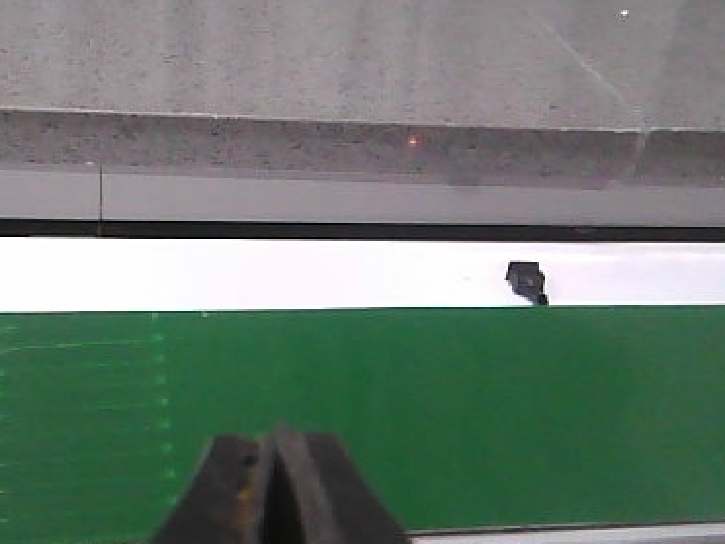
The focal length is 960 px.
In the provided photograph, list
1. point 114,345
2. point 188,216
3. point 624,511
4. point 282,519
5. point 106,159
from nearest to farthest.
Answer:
point 282,519
point 624,511
point 114,345
point 106,159
point 188,216

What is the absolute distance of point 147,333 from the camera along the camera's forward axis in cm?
46.5

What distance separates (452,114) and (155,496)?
0.37 m

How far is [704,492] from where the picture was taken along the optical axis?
427mm

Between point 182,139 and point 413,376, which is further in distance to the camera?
point 182,139

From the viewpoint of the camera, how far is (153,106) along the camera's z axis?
613mm

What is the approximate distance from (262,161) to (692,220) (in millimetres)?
340

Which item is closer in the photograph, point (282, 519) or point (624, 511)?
point (282, 519)

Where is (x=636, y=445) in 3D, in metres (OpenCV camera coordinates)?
(0.122, 0.078, 0.446)

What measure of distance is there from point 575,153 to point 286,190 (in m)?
0.20

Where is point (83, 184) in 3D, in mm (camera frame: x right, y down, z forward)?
(-189, -59, 635)

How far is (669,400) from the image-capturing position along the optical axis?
474mm

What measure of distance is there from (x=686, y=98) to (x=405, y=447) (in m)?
0.43

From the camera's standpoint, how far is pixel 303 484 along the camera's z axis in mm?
102

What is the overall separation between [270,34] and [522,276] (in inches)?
10.82

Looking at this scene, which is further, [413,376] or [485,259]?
[485,259]

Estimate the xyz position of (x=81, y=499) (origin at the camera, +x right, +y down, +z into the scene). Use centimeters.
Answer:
(-11.2, 9.1, 37.3)

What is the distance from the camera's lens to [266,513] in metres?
0.10

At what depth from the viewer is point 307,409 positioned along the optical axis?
43.7 cm

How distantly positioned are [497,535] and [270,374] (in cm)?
12.7

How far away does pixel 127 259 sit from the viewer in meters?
0.63

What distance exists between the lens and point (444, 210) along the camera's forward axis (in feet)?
2.32

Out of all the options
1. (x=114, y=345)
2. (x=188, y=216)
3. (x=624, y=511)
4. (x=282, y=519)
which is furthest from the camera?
(x=188, y=216)
